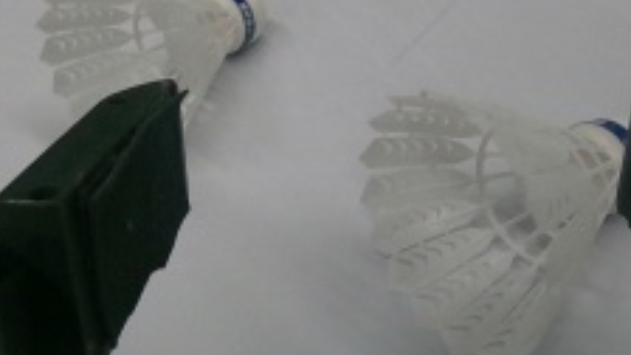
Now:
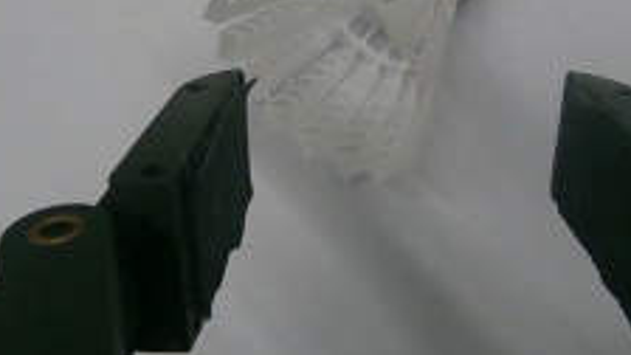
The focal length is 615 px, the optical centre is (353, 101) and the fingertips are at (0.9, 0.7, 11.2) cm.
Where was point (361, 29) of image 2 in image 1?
[168, 71]
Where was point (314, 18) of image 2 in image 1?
[129, 65]
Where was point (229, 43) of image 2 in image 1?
[62, 81]
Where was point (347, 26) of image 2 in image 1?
[157, 70]
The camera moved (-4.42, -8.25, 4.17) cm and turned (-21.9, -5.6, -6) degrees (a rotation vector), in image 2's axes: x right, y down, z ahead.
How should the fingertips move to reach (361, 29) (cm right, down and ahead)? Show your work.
Same point in image 1: (168, 71)
Lens distortion: small
Without the rotation = (168, 71) rotated by (21.9, 5.6, 6) degrees = (234, -196)
Disparity in y = -196 - 29 = -225 px
Pixels from centre = -196 - 101 = -297 px
Depth = (focal length * move down - pixels from centre * move ahead) / disparity = (615 * (-8.25) - (-297) * 4.17) / (-225) = (-5073.75 - (-1238.49)) / (-225) = -3835.26 / (-225) = 17.0 cm
Right of the camera = (x - centre x) * depth / focal length = (361 - 353) * 17.0 / 615 = 0.2 cm
Down from the camera = (y - centre y) * depth / focal length = (29 - 101) * 17.0 / 615 = -2.0 cm
From the fingertips = (right, down, depth) - fingertips = (0.2, -2.0, 17.0) - (0.9, 0.7, 11.2) = (-0.7, -2.7, 5.8) cm
Would closing now pinch that exact spot? no
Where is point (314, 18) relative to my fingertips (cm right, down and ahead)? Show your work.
Same point in image 1: (129, 65)
Lens distortion: small
Without the rotation = (129, 65) rotated by (21.9, 5.6, 6) degrees = (193, -207)
Disparity in y = -207 - 18 = -225 px
Pixels from centre = -207 - 101 = -308 px
Depth = (focal length * move down - pixels from centre * move ahead) / disparity = (615 * (-8.25) - (-308) * 4.17) / (-225) = (-5073.75 - (-1284.36)) / (-225) = -3789.39 / (-225) = 16.8 cm
Right of the camera = (x - centre x) * depth / focal length = (314 - 353) * 16.8 / 615 = -1.1 cm
Down from the camera = (y - centre y) * depth / focal length = (18 - 101) * 16.8 / 615 = -2.3 cm
From the fingertips = (right, down, depth) - fingertips = (-1.1, -2.3, 16.8) - (0.9, 0.7, 11.2) = (-2.0, -3.0, 5.6) cm
Would closing now pinch that exact spot? no
